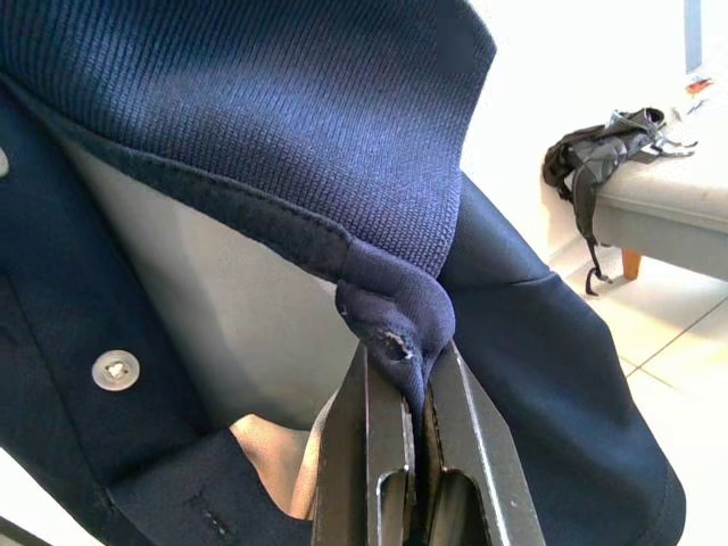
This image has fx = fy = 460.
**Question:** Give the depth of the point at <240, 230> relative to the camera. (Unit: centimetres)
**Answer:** 7.5

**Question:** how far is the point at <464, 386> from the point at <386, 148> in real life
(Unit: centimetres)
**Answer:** 4.4

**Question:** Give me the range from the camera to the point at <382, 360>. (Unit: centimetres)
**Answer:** 7.3

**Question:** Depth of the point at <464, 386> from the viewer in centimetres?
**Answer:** 7.4

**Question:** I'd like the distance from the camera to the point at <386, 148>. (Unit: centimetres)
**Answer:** 8.5

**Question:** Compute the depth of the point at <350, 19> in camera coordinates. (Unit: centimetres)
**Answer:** 8.8

